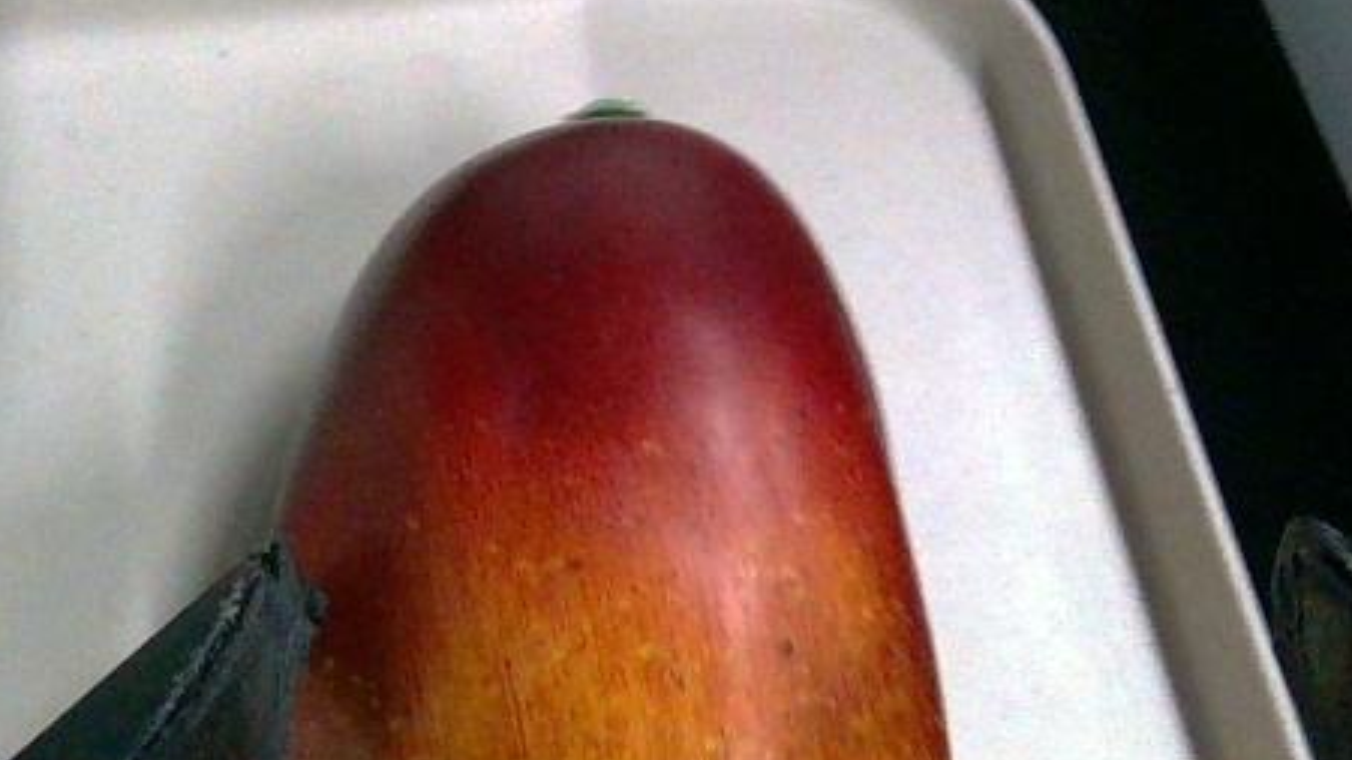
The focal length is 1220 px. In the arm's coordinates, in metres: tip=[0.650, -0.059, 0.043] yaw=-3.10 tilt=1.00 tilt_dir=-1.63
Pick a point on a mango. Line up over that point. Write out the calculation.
Mango: at (632, 563)
Where the gripper would land: (783, 565)
Error right in the image ≈ -0.013 m
Error up in the image ≈ -0.001 m
Image right, in the arm's axes = (cos(yaw), sin(yaw)) = (cos(-3.10), sin(-3.10)) = (-0.999, -0.042)
Image up, in the arm's axes = (-sin(yaw), cos(yaw)) = (0.042, -0.999)
Move = error right × image right + error up × image up = -0.013 × (-0.999, -0.042) + (-0.001) × (0.042, -0.999) = (0.013, 0.002) m
Goal = tip + move = (0.650, -0.059) + (0.013, 0.002) = (0.663, -0.057) m
Distance to move = √(0.013² + 0.002²) = 0.013 m
Lined up before the move (within 0.02 m)? 0.013 < 0.02, so yes
